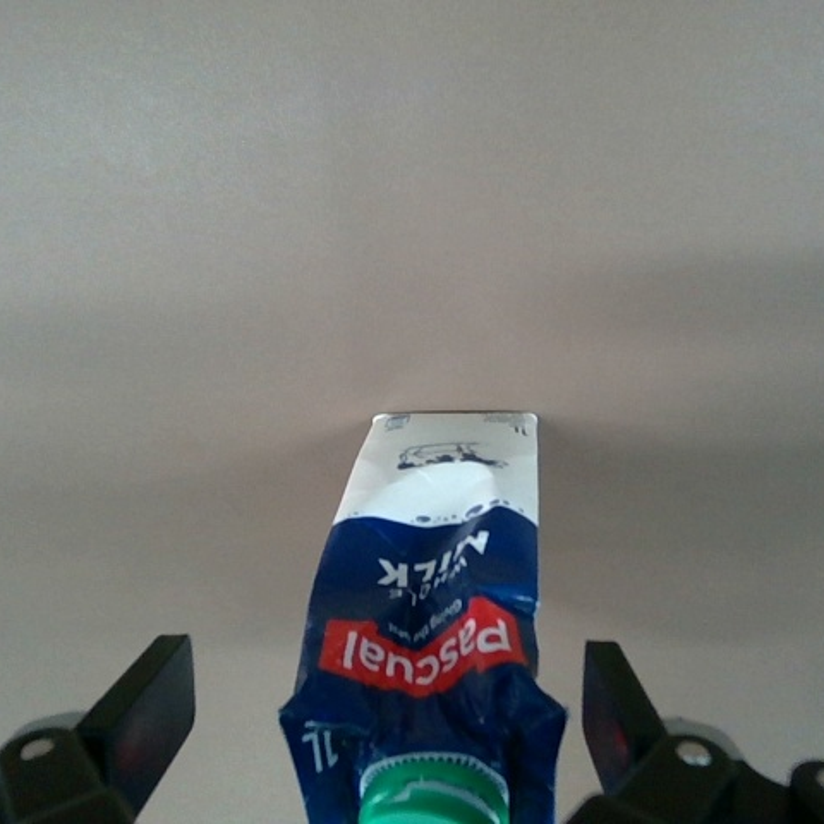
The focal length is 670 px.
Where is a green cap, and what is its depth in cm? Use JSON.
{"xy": [424, 788], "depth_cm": 12.8}
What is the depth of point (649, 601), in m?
0.328
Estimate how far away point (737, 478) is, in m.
0.303
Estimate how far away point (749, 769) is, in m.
0.106
